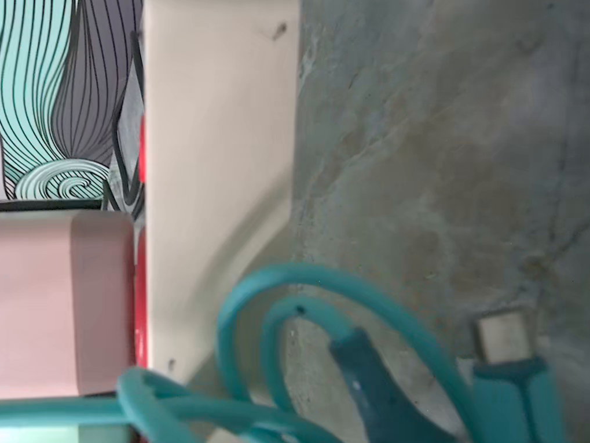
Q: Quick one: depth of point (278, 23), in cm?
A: 6.9
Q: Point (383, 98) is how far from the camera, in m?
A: 0.121
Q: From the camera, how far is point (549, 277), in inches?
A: 3.6
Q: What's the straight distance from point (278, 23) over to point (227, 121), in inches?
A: 0.7
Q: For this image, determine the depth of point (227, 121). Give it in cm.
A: 6.8
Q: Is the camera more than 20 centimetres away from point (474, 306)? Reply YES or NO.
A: NO
